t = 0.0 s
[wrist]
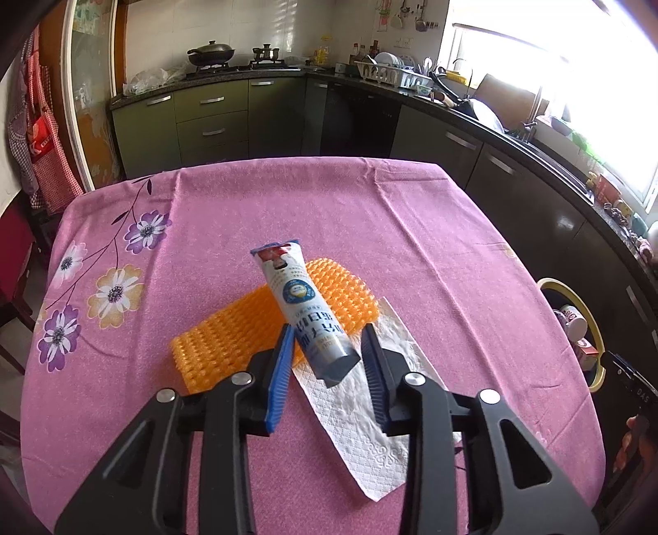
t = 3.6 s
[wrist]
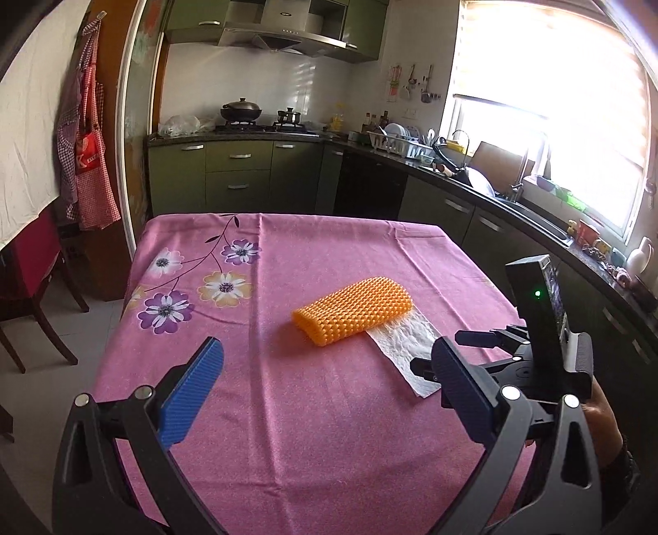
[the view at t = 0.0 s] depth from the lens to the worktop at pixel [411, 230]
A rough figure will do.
~281 mm

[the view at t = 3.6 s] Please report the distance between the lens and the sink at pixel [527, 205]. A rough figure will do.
~1028 mm

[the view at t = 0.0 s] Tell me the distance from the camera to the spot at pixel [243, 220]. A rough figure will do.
~258 mm

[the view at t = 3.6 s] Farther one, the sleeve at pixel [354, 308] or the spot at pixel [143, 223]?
The spot at pixel [143, 223]

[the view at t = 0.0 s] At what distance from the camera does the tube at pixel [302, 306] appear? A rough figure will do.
~121 mm

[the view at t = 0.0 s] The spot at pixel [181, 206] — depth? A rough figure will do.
~260 mm

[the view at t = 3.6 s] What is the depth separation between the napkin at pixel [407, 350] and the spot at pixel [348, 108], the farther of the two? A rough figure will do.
~1828 mm

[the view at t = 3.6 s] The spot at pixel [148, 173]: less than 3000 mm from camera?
Yes

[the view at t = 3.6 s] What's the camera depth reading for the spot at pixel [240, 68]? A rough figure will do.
~1513 mm

